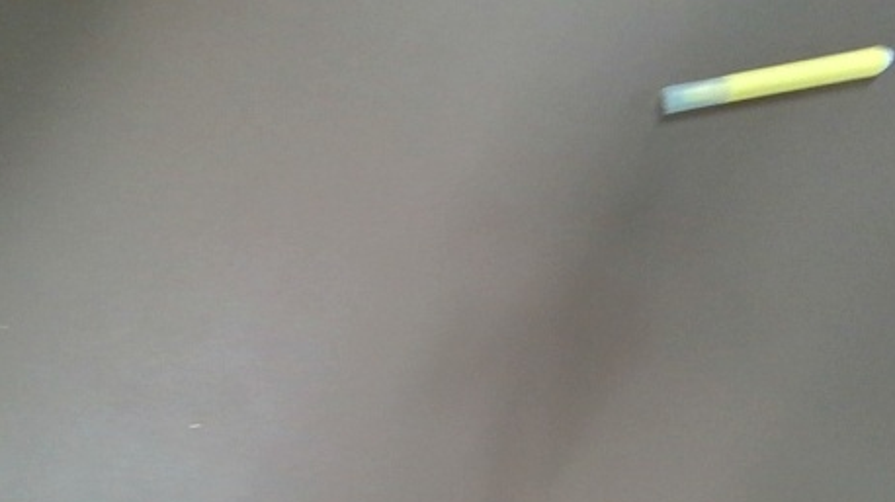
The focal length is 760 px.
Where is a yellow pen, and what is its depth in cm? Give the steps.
Pixel: (864, 63)
Edge pixels: (662, 102), (894, 58)
Size in the image = √((894 - 662)² + (102 - 58)²) = 236 px
Real size ≈ 13.9 cm
Depth = focal length · real size / size in the image = 760 · 13.9 / 236 = 44.8 cm
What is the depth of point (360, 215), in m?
0.459
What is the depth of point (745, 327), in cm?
46.4
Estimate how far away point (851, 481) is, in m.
0.472
